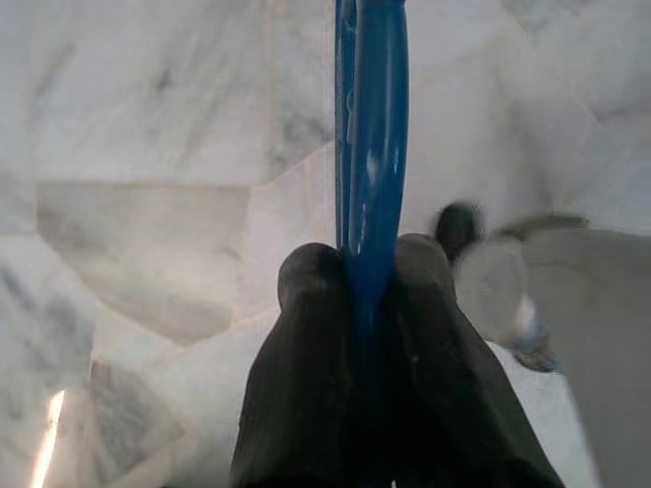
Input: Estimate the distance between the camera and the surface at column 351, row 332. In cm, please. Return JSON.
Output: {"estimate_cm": 6.6}
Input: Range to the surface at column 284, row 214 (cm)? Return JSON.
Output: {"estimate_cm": 63.3}
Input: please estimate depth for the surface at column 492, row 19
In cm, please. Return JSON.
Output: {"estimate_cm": 57.3}
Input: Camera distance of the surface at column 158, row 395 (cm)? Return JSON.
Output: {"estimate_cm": 70.0}
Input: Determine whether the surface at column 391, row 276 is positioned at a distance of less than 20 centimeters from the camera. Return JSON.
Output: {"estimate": true}
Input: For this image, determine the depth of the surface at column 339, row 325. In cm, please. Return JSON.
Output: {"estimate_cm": 6.4}
